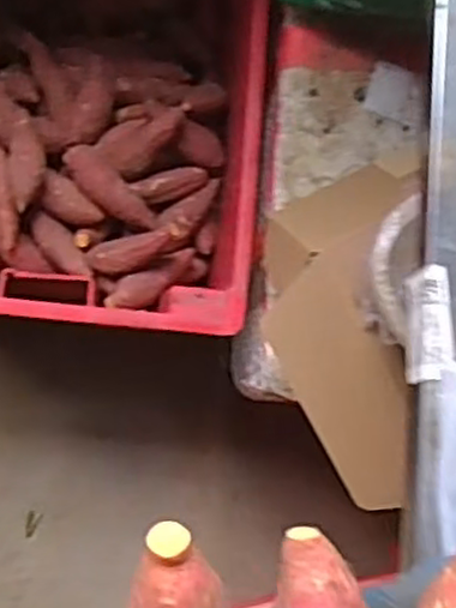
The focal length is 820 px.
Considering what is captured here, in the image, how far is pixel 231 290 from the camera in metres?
0.864

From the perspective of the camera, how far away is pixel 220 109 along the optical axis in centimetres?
99.9

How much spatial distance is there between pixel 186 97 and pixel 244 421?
457mm

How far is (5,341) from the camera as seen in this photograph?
3.584ft

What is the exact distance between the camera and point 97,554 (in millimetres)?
1127

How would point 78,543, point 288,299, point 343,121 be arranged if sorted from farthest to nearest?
1. point 78,543
2. point 343,121
3. point 288,299

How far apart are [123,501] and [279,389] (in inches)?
16.27

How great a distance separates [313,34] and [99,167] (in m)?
0.272

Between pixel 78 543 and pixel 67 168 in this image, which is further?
pixel 78 543

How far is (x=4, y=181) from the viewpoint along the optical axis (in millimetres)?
883

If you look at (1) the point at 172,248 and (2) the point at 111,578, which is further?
(2) the point at 111,578

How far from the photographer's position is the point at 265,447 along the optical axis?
115.8 centimetres

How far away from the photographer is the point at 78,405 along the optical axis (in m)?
1.124

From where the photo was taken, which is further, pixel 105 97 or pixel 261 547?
pixel 261 547

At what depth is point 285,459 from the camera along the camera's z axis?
45.52 inches

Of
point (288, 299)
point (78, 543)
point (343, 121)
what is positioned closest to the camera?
point (288, 299)

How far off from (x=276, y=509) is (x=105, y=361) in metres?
0.316

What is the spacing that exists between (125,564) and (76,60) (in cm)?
68.5

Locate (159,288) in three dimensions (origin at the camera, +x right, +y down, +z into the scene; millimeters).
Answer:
(-78, -18, 913)

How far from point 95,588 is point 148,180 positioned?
0.574 meters

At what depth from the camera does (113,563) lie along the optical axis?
113.3cm

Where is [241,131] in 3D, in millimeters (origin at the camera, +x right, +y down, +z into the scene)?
(14, -190, 900)

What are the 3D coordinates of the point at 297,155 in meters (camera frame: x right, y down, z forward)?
(0.072, -0.157, 0.870)
